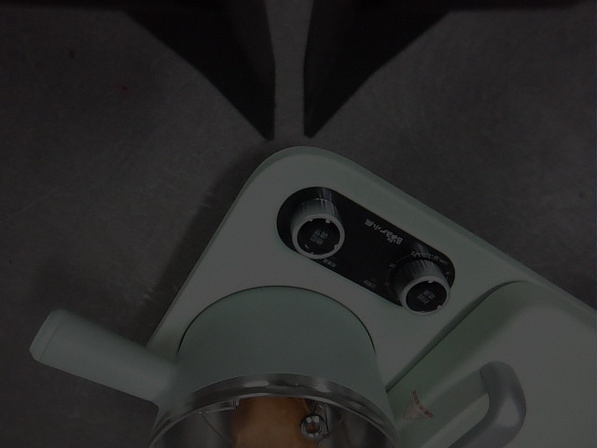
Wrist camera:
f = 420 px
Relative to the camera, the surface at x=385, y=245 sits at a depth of 284 millimetres.
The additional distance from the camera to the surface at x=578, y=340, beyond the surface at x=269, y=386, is 60 millimetres.
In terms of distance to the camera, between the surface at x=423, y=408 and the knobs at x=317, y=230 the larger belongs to the surface at x=423, y=408.
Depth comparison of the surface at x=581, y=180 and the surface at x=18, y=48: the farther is the surface at x=581, y=180.
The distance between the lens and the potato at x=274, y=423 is 255 millimetres.
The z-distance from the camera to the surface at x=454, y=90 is 293 millimetres.
